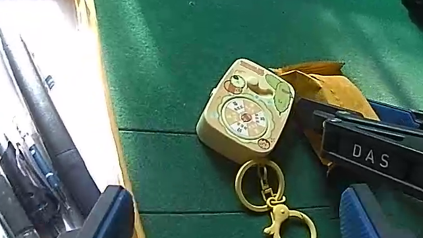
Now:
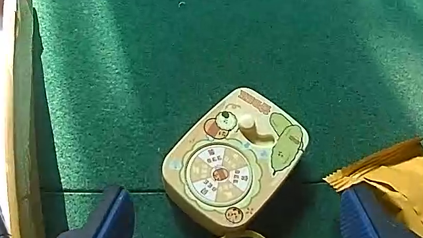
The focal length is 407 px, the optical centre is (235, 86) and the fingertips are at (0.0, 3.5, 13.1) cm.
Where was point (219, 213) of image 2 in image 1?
[253, 143]
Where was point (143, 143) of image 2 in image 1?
[172, 98]
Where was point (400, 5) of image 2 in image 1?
[353, 25]
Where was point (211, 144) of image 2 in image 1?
[233, 97]
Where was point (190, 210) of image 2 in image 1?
[224, 145]
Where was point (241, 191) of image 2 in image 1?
[263, 128]
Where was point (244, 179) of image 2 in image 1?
[263, 120]
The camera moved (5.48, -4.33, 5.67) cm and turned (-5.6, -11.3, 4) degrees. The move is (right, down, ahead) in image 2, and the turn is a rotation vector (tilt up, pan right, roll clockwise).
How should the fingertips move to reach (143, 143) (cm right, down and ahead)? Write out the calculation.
In image 1: (172, 98)
Lens distortion: small
Without the rotation = (172, 98) rotated by (5.6, 11.3, -4) degrees = (252, 60)
Disparity in x = 252 - 143 = 109 px
Pixels from centre = 252 - 235 = 17 px
Depth = (focal length * move right - pixels from centre * move ahead) / disparity = (407 * 5.48 - 17 * 5.67) / 109 = (2230.36 - 96.39) / 109 = 2133.97 / 109 = 19.6 cm
Right of the camera = (x - centre x) * depth / focal length = (143 - 235) * 19.6 / 407 = -4.4 cm
Down from the camera = (y - centre y) * depth / focal length = (143 - 86) * 19.6 / 407 = 2.7 cm
From the fingertips = (right, down, depth) - fingertips = (-4.4, 2.7, 19.6) - (0.0, 3.5, 13.1) = (-4.4, -0.8, 6.5) cm
Between the fingers? no
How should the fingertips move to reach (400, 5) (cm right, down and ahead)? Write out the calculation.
In image 1: (353, 25)
Lens distortion: too large to triangulate
Depth ≈ 27.9 cm
Right of the camera ≈ 12.2 cm
Down from the camera ≈ -6.0 cm
From the fingertips = (right, down, depth) - fingertips = (12.2, -6.0, 27.9) - (0.0, 3.5, 13.1) = (12.2, -9.5, 14.8) cm
Between the fingers? no
